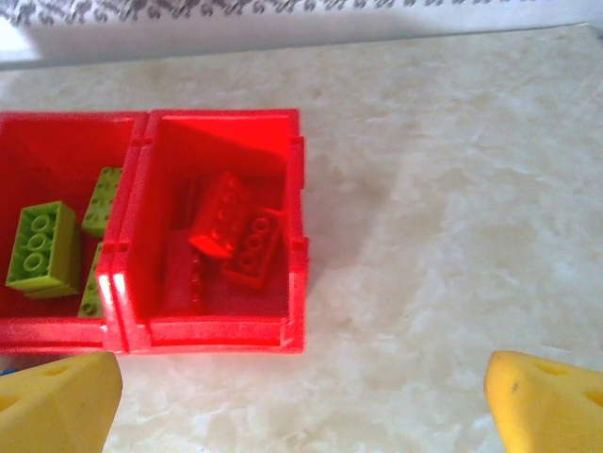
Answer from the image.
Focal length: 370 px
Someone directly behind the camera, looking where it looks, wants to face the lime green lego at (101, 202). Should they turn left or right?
left
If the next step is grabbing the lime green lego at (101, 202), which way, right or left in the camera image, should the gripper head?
left
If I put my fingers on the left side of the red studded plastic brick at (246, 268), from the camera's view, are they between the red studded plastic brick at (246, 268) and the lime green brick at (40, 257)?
yes
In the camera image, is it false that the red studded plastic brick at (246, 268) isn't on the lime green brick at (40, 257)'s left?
no
